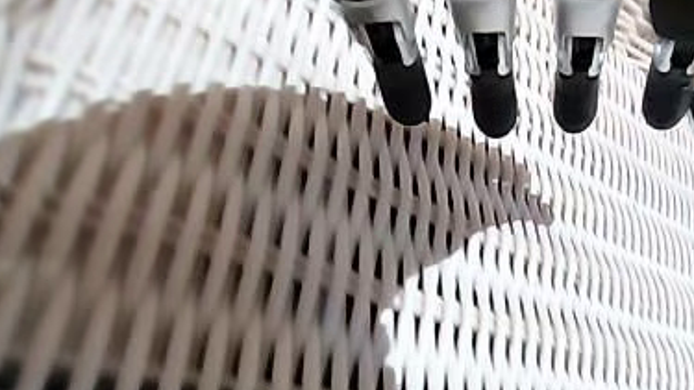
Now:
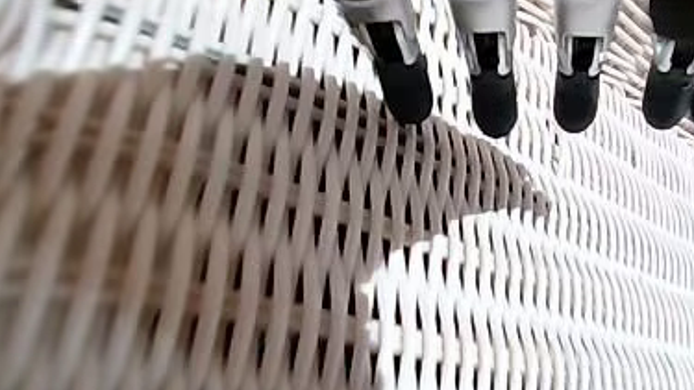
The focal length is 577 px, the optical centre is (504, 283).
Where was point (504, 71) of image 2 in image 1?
on the gripper
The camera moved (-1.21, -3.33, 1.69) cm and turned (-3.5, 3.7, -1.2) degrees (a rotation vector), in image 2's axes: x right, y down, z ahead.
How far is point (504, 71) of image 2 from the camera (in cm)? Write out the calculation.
In image 1: it moves with the camera, so can't triangulate
Depth ≈ 14.3 cm
